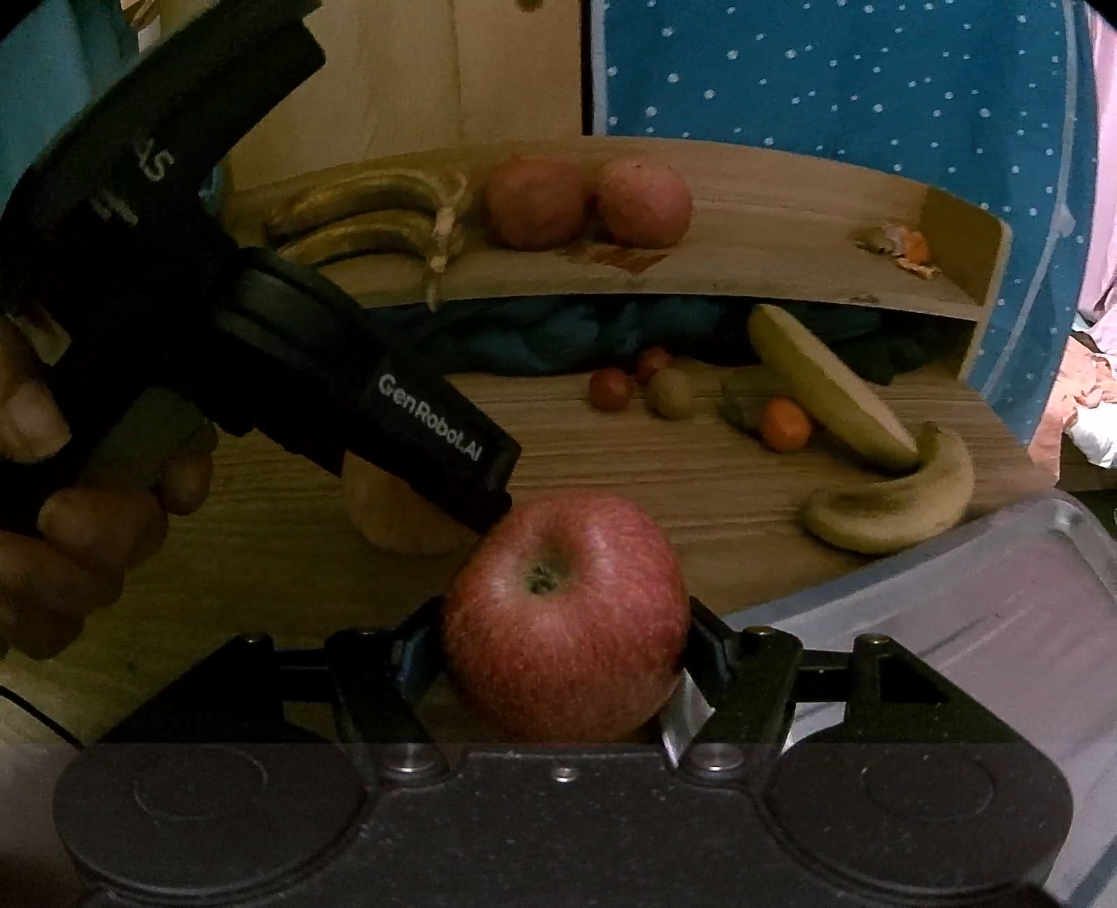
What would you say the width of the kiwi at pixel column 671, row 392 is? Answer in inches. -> ~1 inch
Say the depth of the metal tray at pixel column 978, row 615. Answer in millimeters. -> ~180 millimeters
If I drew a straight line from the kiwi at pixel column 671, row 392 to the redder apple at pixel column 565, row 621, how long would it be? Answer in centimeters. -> ~20 centimeters
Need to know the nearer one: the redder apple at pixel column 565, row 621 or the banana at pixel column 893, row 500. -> The redder apple
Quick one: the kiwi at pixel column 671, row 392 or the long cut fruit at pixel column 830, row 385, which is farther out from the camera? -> The kiwi
